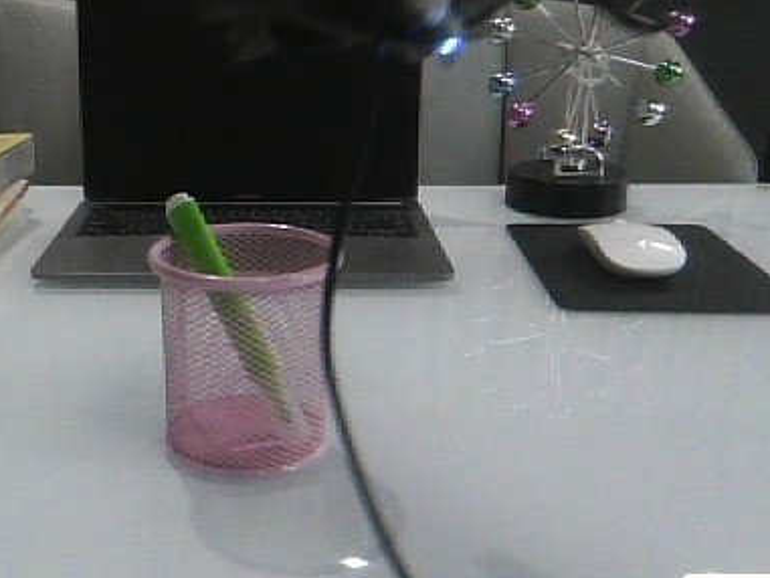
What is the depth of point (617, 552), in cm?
41.3
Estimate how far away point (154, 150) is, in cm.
88.7
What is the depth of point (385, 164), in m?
0.883
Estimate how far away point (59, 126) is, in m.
1.238
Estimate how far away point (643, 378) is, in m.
0.571
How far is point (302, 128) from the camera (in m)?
0.879
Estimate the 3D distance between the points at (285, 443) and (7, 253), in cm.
42.7
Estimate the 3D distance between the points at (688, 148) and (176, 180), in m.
0.540
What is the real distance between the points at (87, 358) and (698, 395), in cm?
35.2
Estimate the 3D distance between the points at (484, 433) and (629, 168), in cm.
68.8
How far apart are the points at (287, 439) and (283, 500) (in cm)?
2.8
